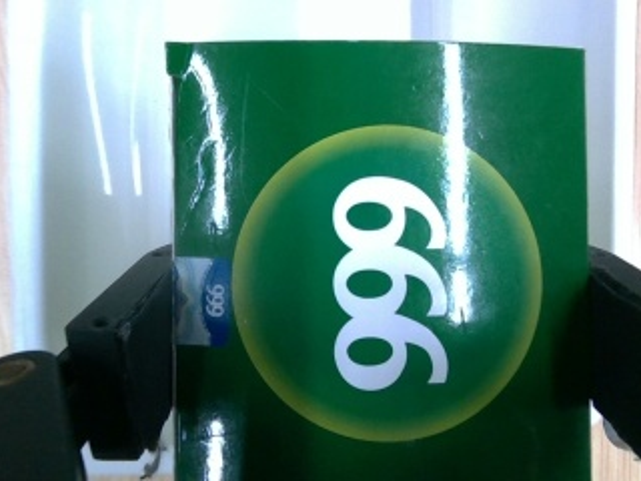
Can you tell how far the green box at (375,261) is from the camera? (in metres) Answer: 0.077 metres.
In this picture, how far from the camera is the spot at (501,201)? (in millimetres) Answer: 77 millimetres.
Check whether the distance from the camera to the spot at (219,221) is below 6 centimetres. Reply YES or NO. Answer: NO.
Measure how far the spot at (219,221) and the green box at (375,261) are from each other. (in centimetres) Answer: 2.9 centimetres.
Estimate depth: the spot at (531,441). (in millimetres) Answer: 78 millimetres.
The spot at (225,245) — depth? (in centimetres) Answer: 7.8 centimetres.
